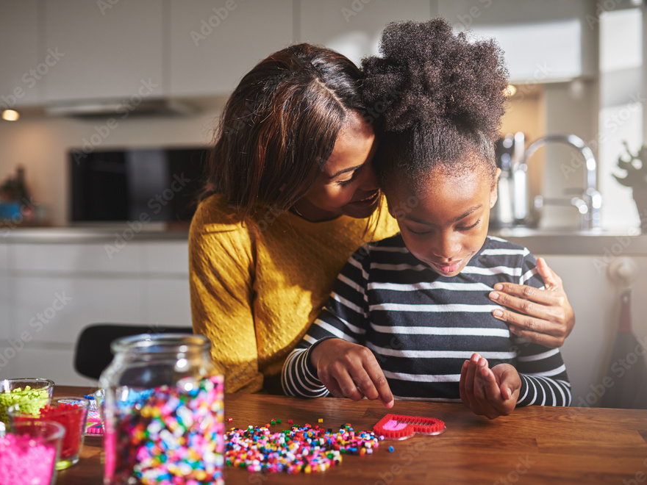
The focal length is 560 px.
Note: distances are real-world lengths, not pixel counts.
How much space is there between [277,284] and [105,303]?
189 centimetres

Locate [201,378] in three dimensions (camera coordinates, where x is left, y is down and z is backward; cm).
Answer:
(11, 12, -49)

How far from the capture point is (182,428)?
478mm

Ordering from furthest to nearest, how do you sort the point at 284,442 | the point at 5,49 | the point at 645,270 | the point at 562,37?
1. the point at 5,49
2. the point at 562,37
3. the point at 645,270
4. the point at 284,442

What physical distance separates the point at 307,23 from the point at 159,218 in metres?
1.35

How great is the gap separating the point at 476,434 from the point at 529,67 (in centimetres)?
231

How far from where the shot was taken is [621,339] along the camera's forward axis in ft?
4.61

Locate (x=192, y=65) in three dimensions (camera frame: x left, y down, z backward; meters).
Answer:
(0.67, -0.92, -2.90)

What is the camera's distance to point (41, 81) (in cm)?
308

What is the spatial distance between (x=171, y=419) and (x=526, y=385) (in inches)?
22.4

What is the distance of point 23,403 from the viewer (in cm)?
65

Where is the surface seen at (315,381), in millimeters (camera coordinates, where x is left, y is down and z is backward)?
(12, 220, -890)

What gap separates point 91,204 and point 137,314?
0.97 meters

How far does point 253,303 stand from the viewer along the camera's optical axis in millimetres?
1125

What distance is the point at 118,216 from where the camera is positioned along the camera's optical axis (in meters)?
3.27

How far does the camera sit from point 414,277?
1.02 metres

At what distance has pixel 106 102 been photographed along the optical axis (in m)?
2.98

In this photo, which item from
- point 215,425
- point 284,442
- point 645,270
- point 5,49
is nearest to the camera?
point 215,425

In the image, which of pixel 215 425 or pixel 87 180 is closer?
pixel 215 425

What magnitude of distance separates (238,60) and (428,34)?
2137 millimetres

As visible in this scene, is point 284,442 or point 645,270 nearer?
point 284,442

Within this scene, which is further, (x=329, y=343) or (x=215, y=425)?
(x=329, y=343)

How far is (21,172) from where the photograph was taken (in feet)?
10.9
